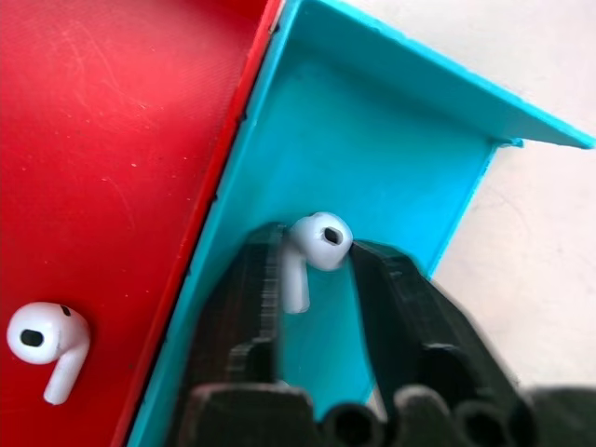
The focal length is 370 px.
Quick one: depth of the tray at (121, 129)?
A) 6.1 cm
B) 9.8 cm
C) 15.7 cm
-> B)
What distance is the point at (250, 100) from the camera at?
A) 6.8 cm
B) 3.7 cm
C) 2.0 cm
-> A)
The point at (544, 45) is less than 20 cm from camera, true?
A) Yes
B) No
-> A)
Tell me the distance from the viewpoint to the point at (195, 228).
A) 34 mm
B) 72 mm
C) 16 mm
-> B)
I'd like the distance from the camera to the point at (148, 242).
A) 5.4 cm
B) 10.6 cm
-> B)
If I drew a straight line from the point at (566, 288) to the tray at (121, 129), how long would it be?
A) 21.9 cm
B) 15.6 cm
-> B)
